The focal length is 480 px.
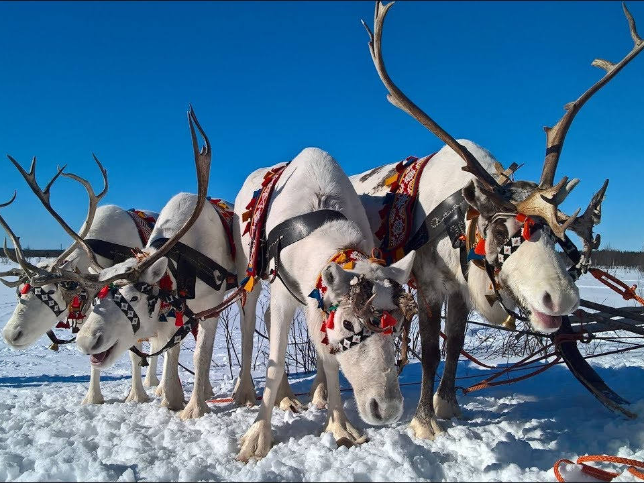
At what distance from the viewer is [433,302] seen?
4.02m

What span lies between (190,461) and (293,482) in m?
0.77

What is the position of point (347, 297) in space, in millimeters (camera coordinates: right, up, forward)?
(151, -331, 2845)

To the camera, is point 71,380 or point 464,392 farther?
point 71,380

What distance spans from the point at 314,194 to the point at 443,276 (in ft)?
4.05

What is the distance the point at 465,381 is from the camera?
5.63 meters

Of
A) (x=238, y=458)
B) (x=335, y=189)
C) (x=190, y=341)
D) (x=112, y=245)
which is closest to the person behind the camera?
(x=238, y=458)

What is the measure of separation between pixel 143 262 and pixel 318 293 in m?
1.73

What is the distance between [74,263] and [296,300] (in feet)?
8.26

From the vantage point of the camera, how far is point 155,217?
20.9ft

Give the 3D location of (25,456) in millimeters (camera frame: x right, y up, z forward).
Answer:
(-1940, -1408, 3093)

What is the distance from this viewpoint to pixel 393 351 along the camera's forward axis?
2.86m

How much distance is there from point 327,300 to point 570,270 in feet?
5.41

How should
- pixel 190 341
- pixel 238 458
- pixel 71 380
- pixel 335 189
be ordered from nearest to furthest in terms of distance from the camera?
pixel 238 458 → pixel 335 189 → pixel 71 380 → pixel 190 341

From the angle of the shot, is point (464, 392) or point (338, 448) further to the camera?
point (464, 392)

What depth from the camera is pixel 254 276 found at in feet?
12.7

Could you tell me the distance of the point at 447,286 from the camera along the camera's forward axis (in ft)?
12.9

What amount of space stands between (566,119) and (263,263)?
2.63 metres

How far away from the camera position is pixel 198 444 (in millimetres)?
3514

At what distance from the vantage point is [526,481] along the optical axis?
2697 mm

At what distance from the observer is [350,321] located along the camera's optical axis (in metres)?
2.84

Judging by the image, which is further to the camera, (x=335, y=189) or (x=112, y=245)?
(x=112, y=245)

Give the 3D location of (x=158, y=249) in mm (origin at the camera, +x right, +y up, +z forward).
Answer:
(-1415, -73, 4122)
